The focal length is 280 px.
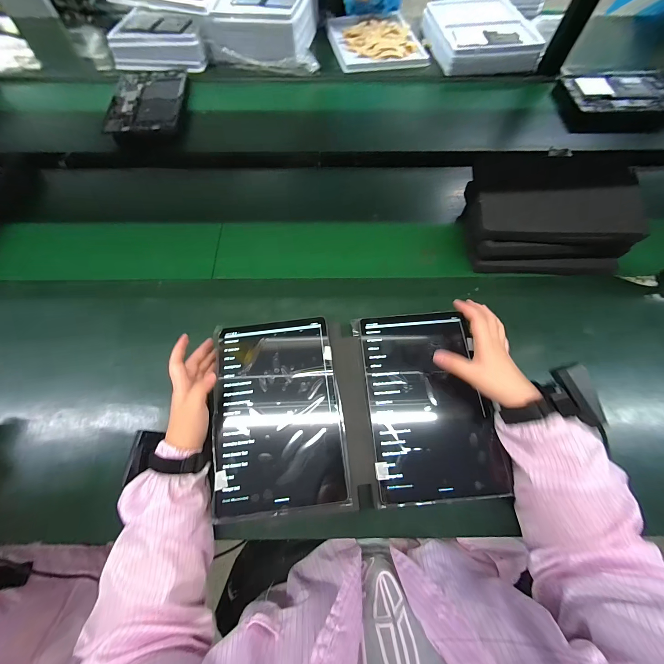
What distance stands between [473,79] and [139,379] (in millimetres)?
1133

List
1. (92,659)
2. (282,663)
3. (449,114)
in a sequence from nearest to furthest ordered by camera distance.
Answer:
(282,663)
(92,659)
(449,114)

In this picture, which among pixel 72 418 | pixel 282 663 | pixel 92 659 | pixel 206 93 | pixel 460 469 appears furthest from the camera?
pixel 206 93

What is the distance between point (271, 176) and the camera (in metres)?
0.717

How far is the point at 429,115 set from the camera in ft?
2.978

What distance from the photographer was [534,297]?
0.485 metres

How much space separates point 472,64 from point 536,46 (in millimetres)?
151

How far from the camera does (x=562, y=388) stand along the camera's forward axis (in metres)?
0.325

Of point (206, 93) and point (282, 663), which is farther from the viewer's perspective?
point (206, 93)

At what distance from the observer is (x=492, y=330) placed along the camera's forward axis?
15.22 inches

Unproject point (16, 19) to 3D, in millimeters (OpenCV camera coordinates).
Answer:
(-1023, -1013, 913)

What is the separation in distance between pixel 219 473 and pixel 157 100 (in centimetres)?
82.9

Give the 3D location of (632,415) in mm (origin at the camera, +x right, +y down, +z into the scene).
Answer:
(455, 127, 428)

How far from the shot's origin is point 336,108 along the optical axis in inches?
35.32

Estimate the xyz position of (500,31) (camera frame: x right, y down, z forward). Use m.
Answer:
(0.459, -0.820, 0.770)

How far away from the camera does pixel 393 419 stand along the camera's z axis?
0.388 m

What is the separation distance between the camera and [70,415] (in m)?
0.422

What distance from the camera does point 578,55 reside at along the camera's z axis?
102.7cm

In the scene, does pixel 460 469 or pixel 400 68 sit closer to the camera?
pixel 460 469

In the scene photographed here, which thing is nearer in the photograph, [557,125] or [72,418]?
[72,418]

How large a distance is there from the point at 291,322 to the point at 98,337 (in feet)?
0.994

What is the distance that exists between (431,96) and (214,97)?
63.7 centimetres

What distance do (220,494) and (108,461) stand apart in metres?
0.182
